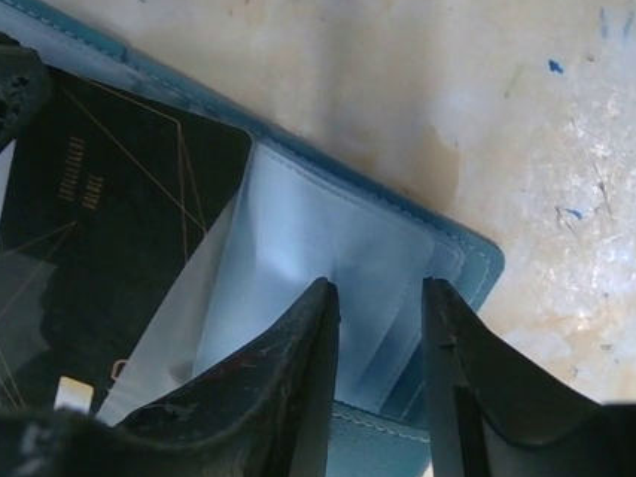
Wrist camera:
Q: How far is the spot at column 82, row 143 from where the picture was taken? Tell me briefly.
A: The camera is 15.5 centimetres from the spot at column 82, row 143.
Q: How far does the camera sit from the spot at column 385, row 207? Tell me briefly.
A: 15.1 centimetres, roughly.
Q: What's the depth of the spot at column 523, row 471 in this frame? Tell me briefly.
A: I'd estimate 4.8 centimetres.
